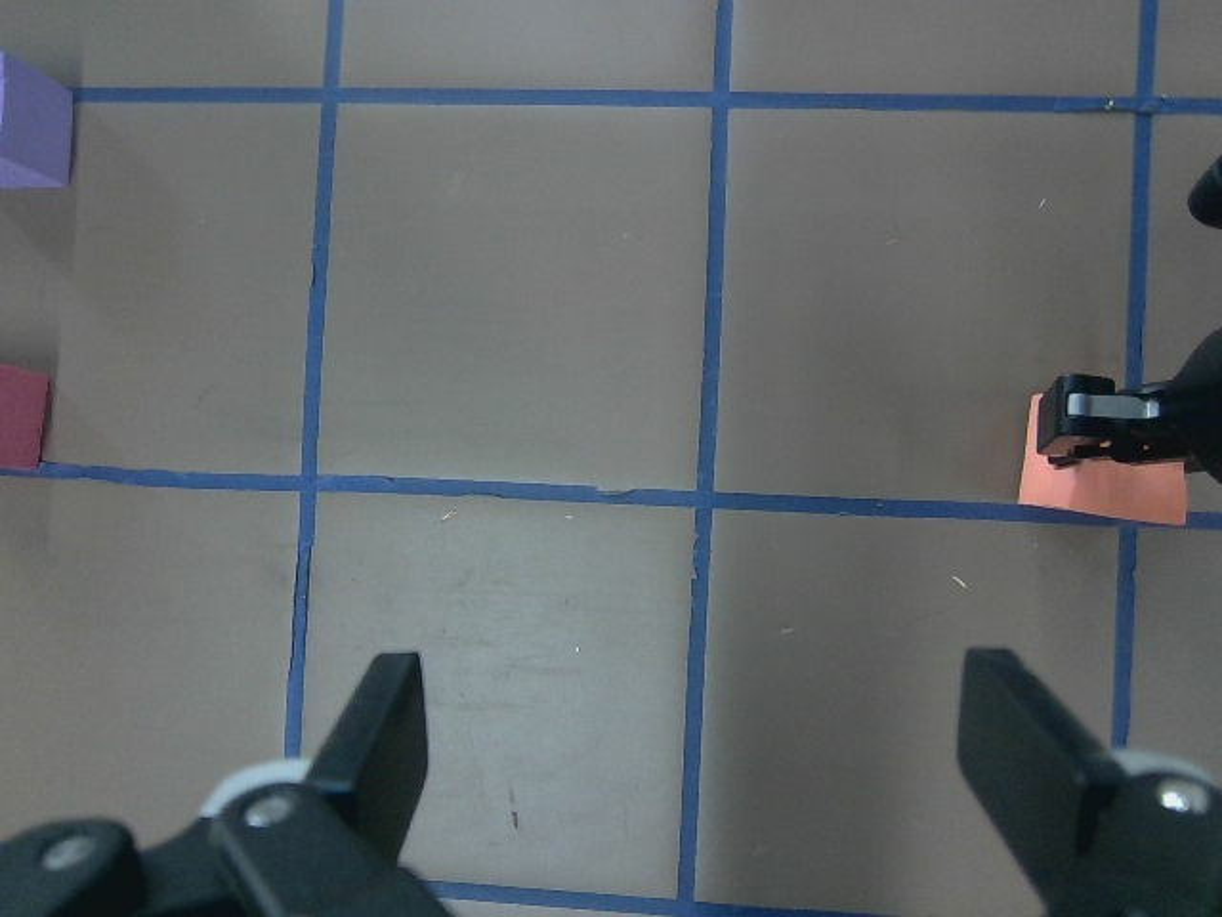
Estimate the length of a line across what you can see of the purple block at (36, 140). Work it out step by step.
Actual size ≈ 6.8 cm
Edges: (36, 69), (36, 186)
Size in the image = 186 − 69 = 117 px
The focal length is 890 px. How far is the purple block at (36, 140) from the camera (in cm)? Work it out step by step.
Distance = focal length × actual size / size in the image = 890 × 6.8 / 117 = 51.7 cm
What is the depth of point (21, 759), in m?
0.553
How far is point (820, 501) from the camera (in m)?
0.521
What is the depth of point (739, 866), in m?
0.518
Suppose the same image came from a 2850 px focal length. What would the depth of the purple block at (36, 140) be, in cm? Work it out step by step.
Distance = focal length × actual size / size in the image = 2850 × 6.8 / 117 = 165.6 cm
